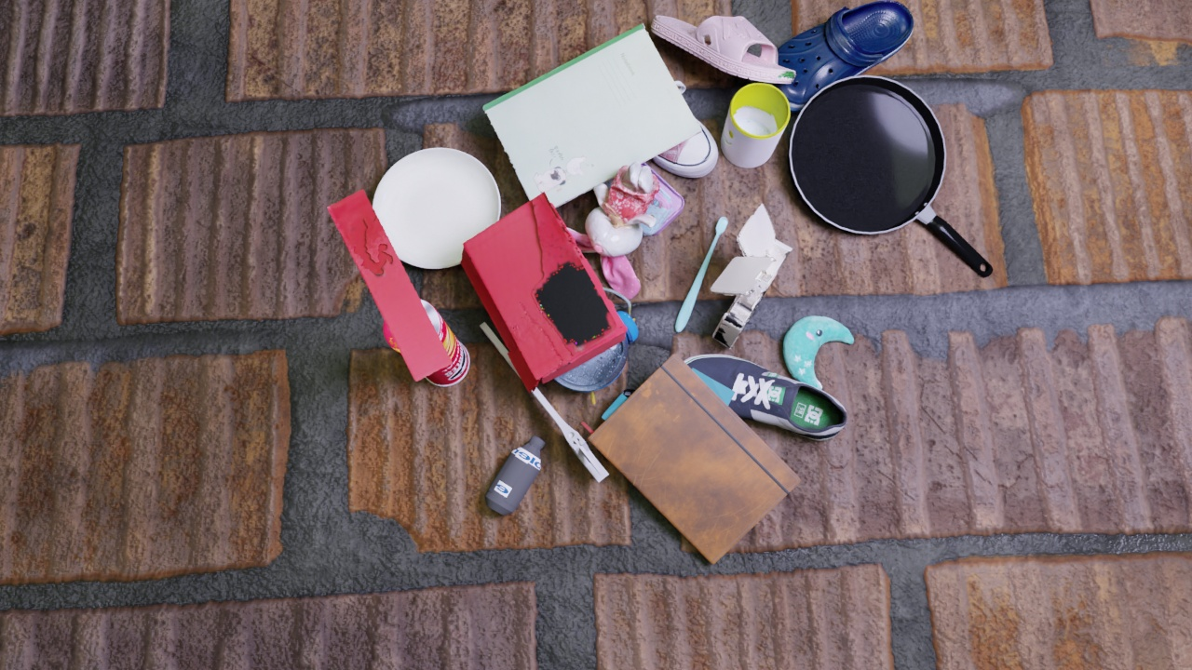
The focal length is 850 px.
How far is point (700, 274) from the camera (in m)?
1.21
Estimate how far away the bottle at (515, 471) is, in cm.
114.0
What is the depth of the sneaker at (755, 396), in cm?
114.3
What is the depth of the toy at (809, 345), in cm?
118.2
